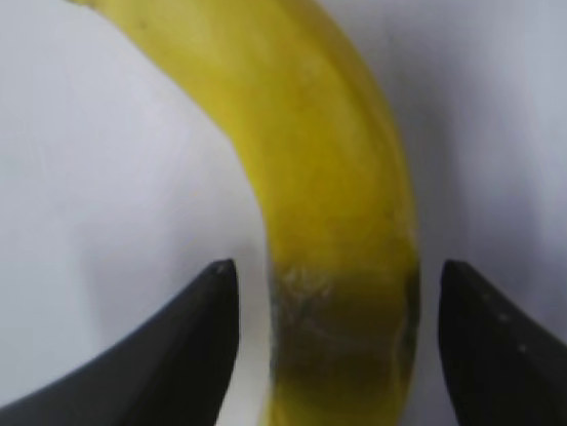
Relative to the camera, the banana sits at a depth of 3.9 inches.
Before approaching the banana, the arm must first move 0.8 inches left and 2.4 inches up.
